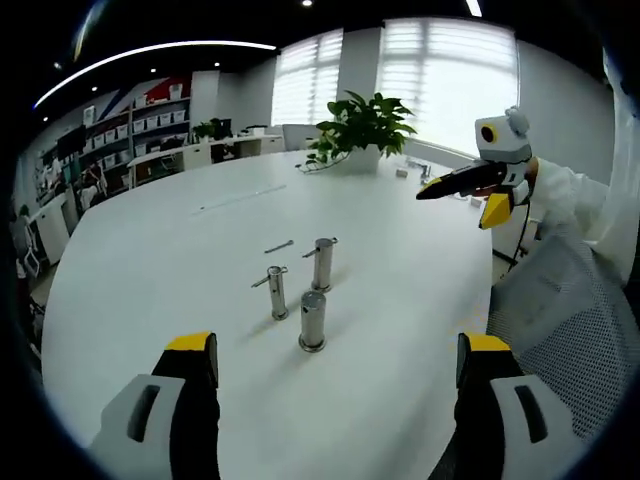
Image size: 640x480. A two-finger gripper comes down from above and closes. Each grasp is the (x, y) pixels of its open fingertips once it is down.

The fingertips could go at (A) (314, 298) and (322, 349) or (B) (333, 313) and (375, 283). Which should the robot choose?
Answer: A

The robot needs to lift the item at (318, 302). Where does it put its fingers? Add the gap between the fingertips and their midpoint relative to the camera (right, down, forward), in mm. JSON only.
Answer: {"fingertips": [[285, 310], [342, 333]], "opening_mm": 55, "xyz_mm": [-18, 68, 174]}

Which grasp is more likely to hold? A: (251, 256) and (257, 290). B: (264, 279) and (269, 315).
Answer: B

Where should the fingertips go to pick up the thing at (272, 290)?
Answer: [[247, 290], [301, 300]]

